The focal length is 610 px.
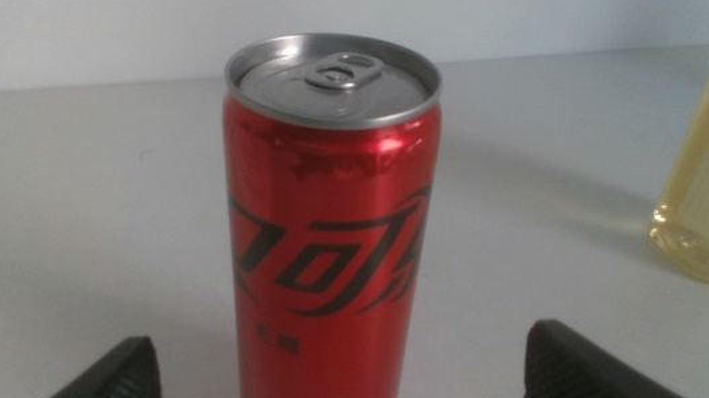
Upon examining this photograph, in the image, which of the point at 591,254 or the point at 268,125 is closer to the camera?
the point at 268,125

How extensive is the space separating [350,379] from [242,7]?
382mm

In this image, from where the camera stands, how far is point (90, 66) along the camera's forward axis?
477 millimetres

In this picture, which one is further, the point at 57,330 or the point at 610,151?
the point at 610,151

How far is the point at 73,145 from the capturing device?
40.4 centimetres

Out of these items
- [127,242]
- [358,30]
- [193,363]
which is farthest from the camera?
[358,30]

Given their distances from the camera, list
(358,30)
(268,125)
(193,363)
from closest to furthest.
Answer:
(268,125)
(193,363)
(358,30)

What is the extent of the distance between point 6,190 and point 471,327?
0.276m

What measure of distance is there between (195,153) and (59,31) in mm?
157

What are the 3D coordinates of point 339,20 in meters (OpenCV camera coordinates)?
(-0.013, -0.150, 0.518)

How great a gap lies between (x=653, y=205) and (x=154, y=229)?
31.1cm

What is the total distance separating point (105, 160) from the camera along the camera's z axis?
39.0 cm

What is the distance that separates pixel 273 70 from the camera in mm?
148

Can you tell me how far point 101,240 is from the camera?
0.320 m

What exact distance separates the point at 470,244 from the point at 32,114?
1.064ft

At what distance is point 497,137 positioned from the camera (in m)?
0.466

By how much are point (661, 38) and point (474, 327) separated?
48.2cm

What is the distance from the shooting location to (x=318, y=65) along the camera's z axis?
0.150m

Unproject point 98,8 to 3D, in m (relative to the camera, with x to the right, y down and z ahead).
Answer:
(-0.191, -0.142, 0.455)

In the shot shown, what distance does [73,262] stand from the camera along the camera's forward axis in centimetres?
30.2

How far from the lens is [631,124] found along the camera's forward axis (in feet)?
1.667

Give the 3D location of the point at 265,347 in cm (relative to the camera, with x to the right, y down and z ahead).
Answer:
(-2.5, 4.2, 17.2)

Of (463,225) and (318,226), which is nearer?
(318,226)
